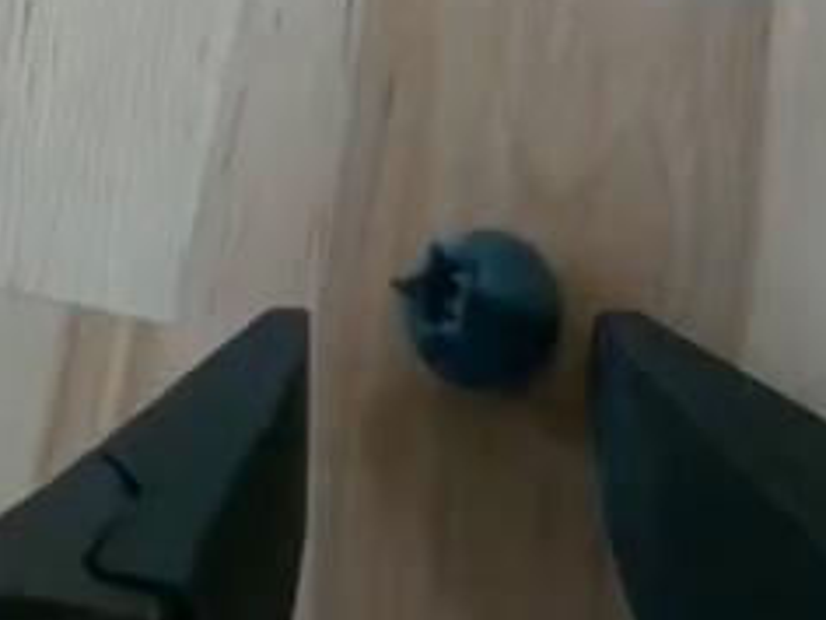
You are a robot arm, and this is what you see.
I want to know how far the small dark berry is from the camera. In inches, please. A rough figure will do. Spell it out.
four inches
Is the small dark berry's width bigger than 1 inch? (yes/no)
no
